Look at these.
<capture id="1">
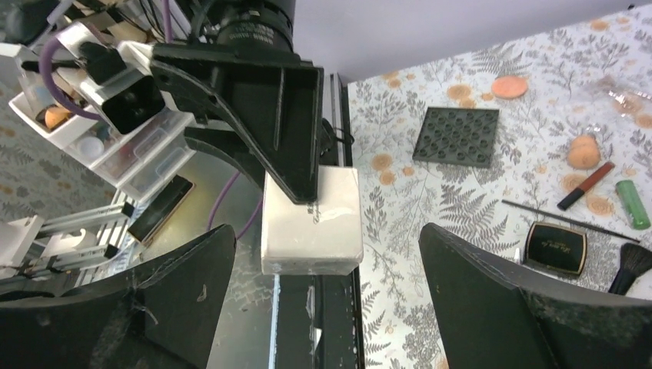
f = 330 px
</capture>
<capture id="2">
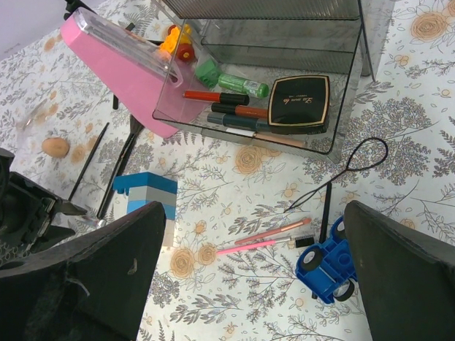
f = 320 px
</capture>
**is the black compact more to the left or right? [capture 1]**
right

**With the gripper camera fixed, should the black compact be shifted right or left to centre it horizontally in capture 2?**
left

